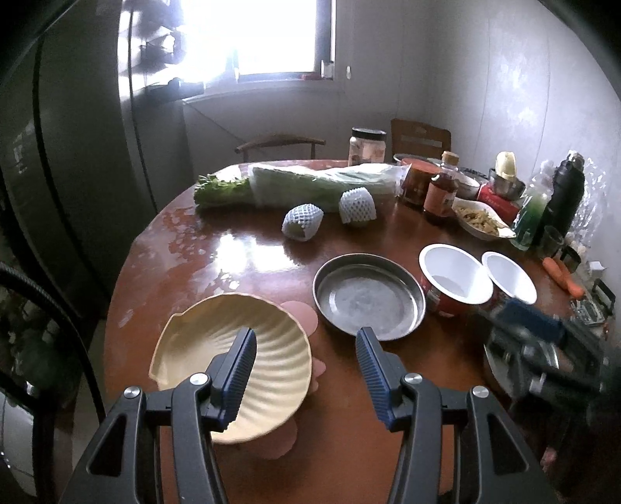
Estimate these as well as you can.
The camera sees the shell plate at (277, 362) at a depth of 206 mm.
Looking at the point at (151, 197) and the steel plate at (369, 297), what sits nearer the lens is the steel plate at (369, 297).
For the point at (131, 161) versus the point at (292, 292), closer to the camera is the point at (292, 292).
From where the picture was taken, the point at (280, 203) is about 428 mm away.
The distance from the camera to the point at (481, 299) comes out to 221 mm.
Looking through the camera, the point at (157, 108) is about 669 mm away.
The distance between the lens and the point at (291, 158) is 1261 mm.
